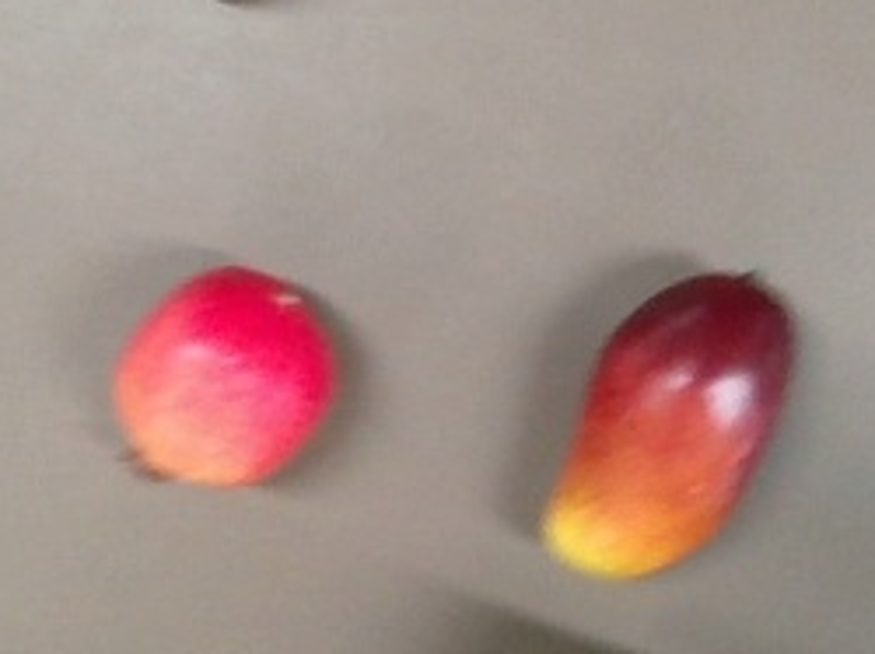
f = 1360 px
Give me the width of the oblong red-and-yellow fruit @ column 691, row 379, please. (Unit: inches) About 2.5 inches
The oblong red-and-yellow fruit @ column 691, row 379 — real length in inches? About 4.4 inches
